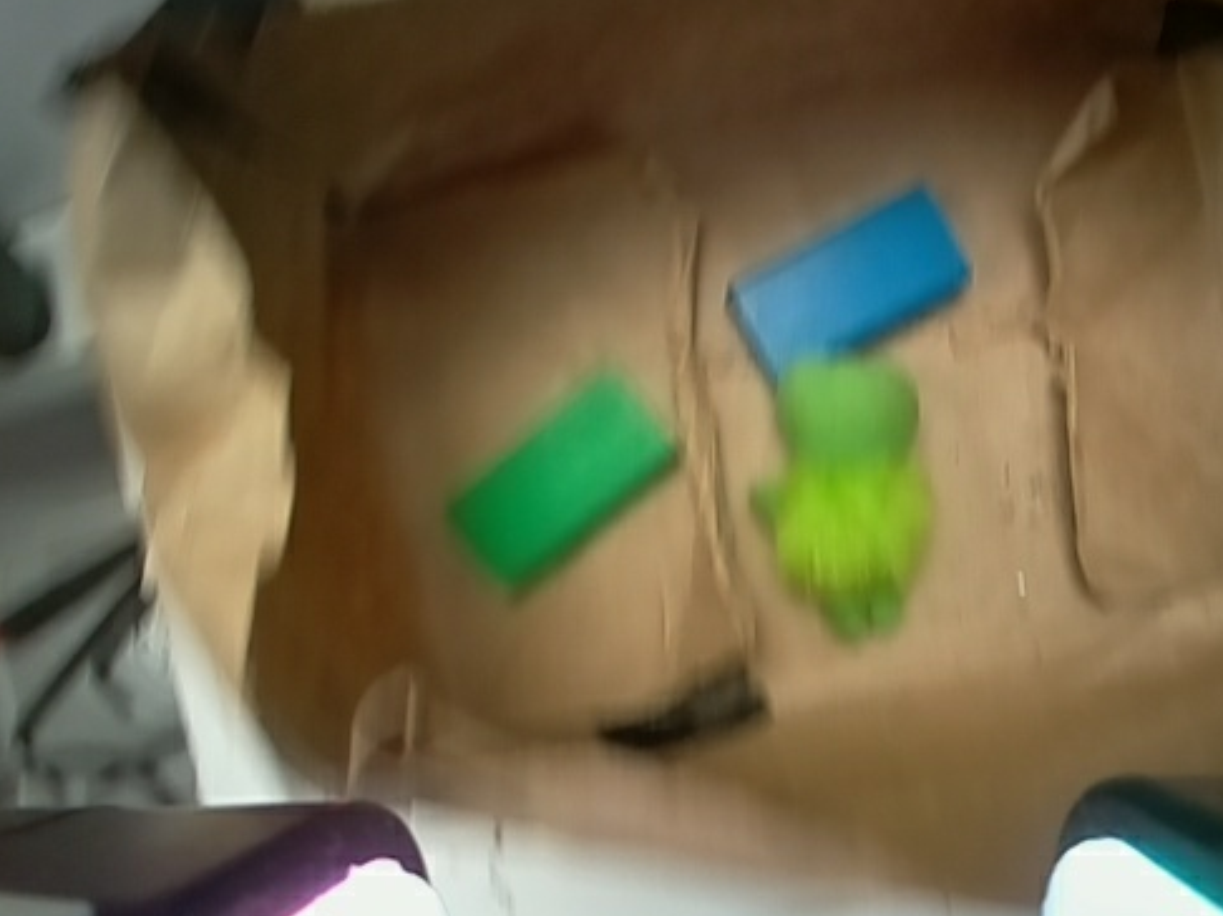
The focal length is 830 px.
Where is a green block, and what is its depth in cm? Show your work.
Location: (562, 479)
Edge pixels: (474, 560), (648, 411)
Span in pixels = sqrt((648 - 474)**2 + (560 - 411)**2) = 229 px
Real span ~ 6.5 cm
Depth = focal length * real span / span in pixels = 830 * 6.5 / 229 = 23.6 cm
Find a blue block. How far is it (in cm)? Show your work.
Location: (851, 278)
Edge pixels: (745, 343), (952, 233)
Span in pixels = sqrt((952 - 745)**2 + (343 - 233)**2) = 234 px
Real span ~ 6.6 cm
Depth = focal length * real span / span in pixels = 830 * 6.6 / 234 = 23.4 cm
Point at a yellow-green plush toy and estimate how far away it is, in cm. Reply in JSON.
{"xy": [846, 494], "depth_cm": 22.2}
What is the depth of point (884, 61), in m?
0.237
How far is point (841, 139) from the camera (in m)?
0.244
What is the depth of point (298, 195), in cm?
19.7
